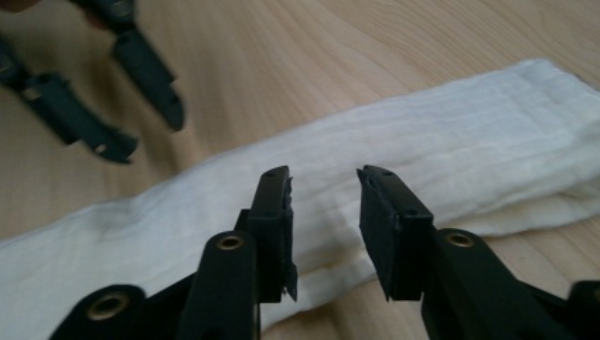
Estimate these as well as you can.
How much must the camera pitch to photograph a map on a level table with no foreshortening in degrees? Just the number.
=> 29
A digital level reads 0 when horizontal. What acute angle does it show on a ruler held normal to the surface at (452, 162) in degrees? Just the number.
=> 90
